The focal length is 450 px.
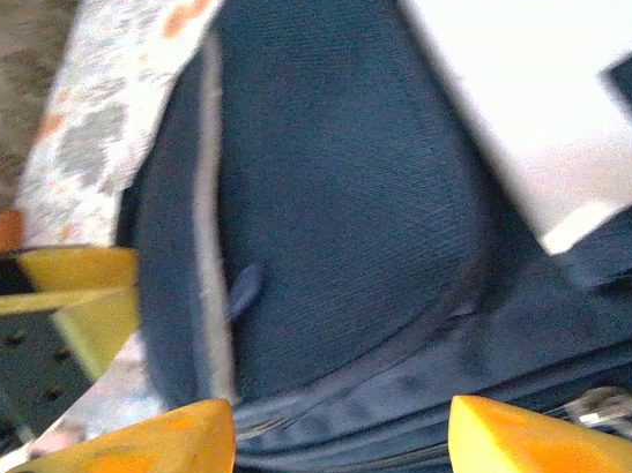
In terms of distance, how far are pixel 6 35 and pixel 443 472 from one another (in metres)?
0.796

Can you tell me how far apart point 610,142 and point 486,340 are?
0.189ft

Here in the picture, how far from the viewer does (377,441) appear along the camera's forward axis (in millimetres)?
137

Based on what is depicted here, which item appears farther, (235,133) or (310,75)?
(235,133)

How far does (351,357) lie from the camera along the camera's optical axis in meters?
0.131

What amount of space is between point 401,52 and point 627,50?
0.203 ft

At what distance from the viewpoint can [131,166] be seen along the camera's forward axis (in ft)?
1.462

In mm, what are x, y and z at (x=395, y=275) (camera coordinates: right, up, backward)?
(23, -11, -130)

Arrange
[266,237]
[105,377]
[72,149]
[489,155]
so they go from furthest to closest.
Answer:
1. [72,149]
2. [105,377]
3. [266,237]
4. [489,155]

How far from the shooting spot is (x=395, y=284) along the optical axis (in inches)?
5.08

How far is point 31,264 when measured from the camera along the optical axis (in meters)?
0.251

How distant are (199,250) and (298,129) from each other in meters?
0.065

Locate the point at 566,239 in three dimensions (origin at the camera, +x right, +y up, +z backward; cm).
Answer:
(6.2, -0.1, -10.8)

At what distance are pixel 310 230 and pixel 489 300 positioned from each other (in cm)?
6.5

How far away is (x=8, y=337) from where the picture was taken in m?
0.176

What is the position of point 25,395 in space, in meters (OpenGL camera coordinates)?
(-0.116, -0.064, -0.183)

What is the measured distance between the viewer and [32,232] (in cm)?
55.8

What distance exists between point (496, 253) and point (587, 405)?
4.4cm

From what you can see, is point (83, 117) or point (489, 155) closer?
point (489, 155)

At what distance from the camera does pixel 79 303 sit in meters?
0.190

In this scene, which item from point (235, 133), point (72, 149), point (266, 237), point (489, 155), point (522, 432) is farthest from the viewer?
point (72, 149)

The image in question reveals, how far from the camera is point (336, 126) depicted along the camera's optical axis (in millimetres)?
160
